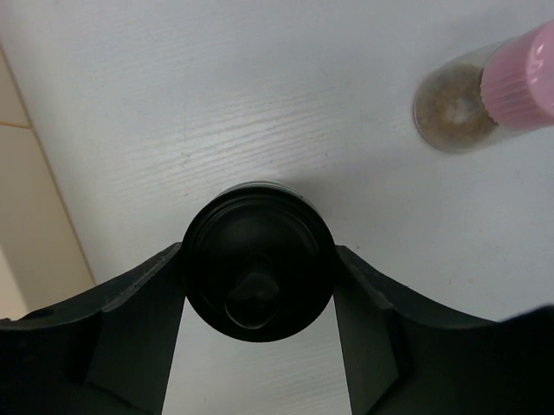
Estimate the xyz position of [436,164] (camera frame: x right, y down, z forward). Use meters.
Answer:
(0.122, -0.036, 0.251)

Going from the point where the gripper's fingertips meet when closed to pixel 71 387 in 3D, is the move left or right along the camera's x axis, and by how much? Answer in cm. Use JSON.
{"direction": "left", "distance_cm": 3.5}

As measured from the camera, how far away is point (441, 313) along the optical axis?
0.073 meters

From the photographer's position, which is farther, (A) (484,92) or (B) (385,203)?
(B) (385,203)

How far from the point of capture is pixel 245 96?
24.8 cm

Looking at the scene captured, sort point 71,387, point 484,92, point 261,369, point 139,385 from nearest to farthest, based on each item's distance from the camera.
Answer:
point 71,387
point 139,385
point 484,92
point 261,369

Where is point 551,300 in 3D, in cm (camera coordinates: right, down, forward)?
(21.7, 6.8, 26.1)

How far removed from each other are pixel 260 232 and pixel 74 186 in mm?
199

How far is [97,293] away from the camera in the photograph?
0.091 meters

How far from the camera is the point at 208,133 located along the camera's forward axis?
25.2 cm

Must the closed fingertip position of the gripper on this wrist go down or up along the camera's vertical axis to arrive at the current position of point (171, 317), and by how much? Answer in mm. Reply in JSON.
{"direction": "down", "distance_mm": 22}

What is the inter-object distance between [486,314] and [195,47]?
0.988 ft

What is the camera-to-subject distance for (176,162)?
0.835ft

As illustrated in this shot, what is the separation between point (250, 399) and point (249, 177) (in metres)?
0.181

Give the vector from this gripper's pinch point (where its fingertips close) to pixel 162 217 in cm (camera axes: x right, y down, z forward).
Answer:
(-8.0, -1.4, 11.0)

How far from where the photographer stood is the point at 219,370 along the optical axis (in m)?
0.273

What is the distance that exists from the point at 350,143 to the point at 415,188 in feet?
0.197

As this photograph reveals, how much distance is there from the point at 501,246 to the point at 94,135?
1.055ft

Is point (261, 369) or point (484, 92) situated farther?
point (261, 369)

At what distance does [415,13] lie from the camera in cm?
23.9

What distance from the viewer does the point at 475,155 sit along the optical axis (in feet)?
0.818

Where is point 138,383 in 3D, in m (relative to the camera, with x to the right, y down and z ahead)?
(-0.038, 0.048, 0.095)

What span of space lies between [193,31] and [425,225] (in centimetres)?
22.4

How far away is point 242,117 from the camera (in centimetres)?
25.0

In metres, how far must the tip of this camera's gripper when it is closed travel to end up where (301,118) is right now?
0.134

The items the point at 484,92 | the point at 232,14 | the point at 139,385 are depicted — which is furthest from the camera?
the point at 232,14
